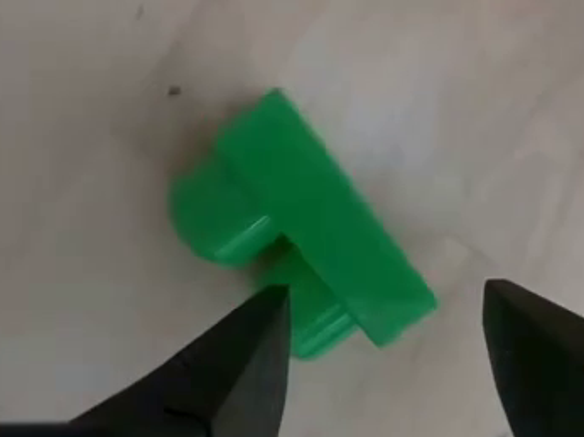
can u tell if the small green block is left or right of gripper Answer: I'd say left.
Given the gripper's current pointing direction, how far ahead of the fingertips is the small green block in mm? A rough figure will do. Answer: About 13 mm.
